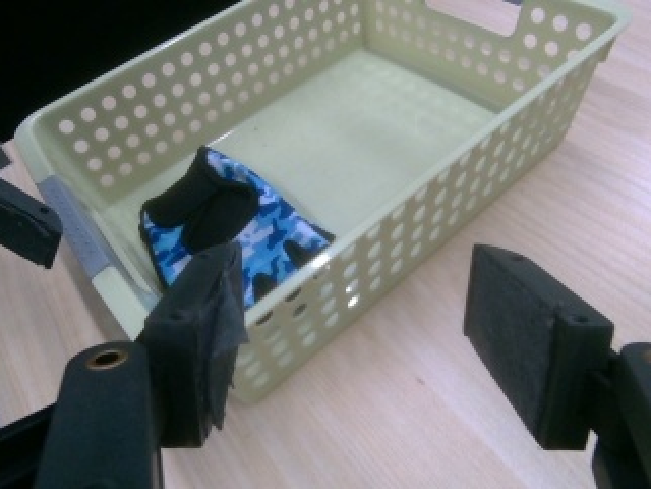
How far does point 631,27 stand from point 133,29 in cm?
99.8

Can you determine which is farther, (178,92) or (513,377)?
(178,92)

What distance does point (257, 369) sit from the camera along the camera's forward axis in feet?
0.652

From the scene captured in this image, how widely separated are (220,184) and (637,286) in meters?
0.238

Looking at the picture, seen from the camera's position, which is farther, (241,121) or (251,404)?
(241,121)

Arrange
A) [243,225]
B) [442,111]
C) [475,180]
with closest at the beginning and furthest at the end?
1. [475,180]
2. [243,225]
3. [442,111]

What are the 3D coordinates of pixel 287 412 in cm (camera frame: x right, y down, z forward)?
(-1.9, 8.4, 21.9)

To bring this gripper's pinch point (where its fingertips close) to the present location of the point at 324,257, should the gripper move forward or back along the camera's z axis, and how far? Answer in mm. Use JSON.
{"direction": "forward", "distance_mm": 57}

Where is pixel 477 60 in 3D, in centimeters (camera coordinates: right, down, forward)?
(10.8, -13.2, 31.8)

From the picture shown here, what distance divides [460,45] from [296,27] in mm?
124

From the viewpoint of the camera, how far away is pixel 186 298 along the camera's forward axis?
76 millimetres

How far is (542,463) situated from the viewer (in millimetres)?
192

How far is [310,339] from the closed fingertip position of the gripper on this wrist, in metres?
0.112

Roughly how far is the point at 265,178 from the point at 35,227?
17.2 cm

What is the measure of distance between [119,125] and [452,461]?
0.922 feet

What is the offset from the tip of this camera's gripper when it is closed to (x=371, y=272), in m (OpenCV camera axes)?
(0.016, 0.007, 0.101)

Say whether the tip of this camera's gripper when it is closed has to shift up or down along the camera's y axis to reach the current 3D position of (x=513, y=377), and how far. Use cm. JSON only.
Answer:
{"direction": "down", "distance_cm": 1.8}

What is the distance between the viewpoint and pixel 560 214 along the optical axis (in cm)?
26.4

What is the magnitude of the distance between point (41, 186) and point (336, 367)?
177 millimetres

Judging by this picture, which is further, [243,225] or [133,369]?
[243,225]

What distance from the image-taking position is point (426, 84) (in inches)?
13.77

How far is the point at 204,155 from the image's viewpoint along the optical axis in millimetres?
279

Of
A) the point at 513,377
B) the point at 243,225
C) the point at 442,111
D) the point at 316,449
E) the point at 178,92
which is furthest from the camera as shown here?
the point at 442,111

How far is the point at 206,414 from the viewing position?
74 millimetres

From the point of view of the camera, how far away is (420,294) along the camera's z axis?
246 mm

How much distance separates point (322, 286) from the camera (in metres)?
0.190

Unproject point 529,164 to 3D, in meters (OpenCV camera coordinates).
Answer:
(0.125, -0.049, 0.273)
